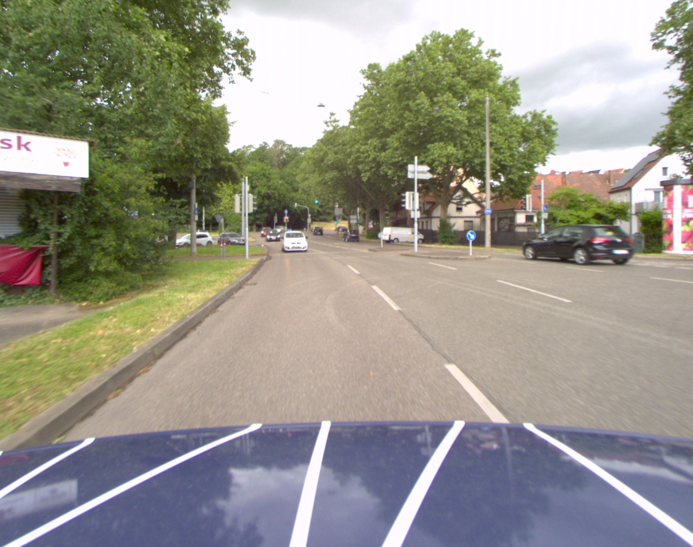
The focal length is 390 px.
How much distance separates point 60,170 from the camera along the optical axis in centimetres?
579

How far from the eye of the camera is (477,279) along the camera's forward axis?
1149cm

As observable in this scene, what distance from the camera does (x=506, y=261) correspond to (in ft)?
54.7

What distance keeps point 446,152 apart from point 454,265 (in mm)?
15252

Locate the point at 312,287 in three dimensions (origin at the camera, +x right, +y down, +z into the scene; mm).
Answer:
(-961, 359, 10837)

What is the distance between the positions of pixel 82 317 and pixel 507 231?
4067 centimetres

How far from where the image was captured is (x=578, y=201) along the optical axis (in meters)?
28.8

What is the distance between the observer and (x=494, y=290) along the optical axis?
9.69 meters

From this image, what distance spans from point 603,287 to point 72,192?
11.3 m

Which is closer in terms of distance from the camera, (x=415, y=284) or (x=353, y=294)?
(x=353, y=294)

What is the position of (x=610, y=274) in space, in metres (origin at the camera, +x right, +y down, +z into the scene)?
(7.75, -0.04, 12.12)

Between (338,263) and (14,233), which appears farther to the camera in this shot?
(338,263)

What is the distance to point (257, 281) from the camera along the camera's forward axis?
1264 centimetres

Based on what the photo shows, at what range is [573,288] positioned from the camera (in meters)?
9.80

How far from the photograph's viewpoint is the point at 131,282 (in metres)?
8.56

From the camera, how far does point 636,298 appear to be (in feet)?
27.8

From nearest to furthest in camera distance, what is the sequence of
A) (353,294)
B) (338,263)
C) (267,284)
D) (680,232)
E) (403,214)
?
(353,294)
(267,284)
(338,263)
(680,232)
(403,214)

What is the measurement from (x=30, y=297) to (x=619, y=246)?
15.6 metres

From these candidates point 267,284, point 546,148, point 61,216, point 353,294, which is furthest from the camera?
point 546,148

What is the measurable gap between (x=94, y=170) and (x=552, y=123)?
3522 cm

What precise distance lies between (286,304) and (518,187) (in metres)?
33.1

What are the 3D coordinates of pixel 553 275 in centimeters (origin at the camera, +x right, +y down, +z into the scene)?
(603, 1, 1197)

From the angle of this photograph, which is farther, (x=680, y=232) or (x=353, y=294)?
(x=680, y=232)
